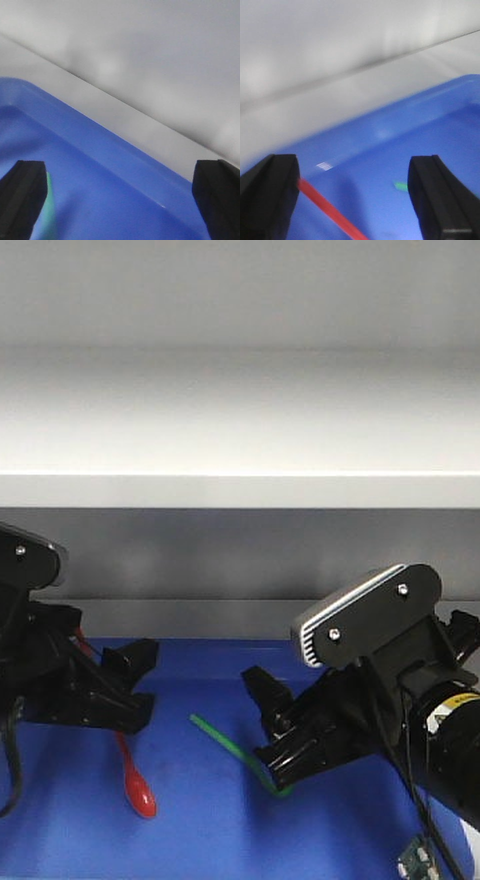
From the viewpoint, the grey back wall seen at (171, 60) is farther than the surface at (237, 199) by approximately 0.28 meters.
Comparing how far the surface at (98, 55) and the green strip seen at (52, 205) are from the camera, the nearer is the green strip seen at (52, 205).
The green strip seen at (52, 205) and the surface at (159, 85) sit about 0.24 meters from each other.
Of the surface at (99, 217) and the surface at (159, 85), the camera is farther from the surface at (159, 85).
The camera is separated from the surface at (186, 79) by 0.37 meters.
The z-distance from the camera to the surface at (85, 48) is 0.43 meters.
